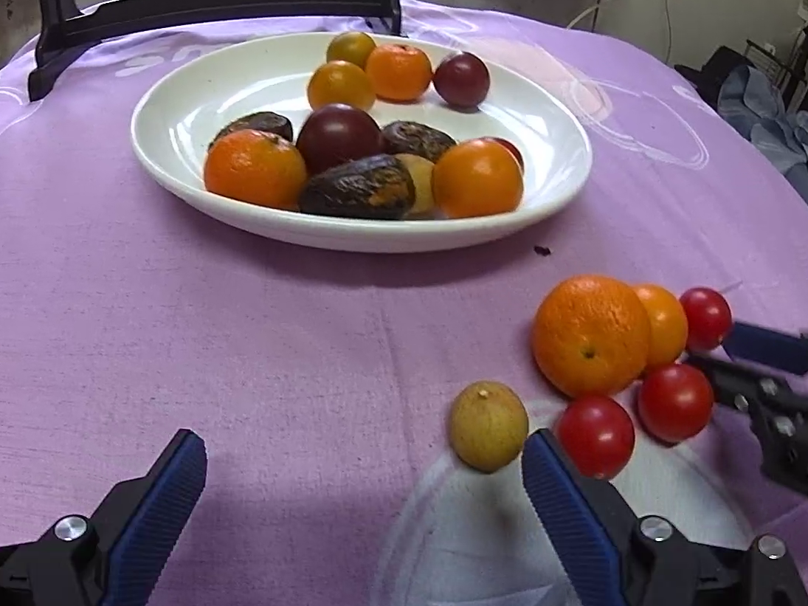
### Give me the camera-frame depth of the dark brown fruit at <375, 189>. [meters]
about 0.15 m

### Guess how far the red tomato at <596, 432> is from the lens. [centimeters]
about 12 cm

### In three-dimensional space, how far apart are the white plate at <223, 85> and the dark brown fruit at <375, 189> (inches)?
about 8 in

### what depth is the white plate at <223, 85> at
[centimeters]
about 27 cm

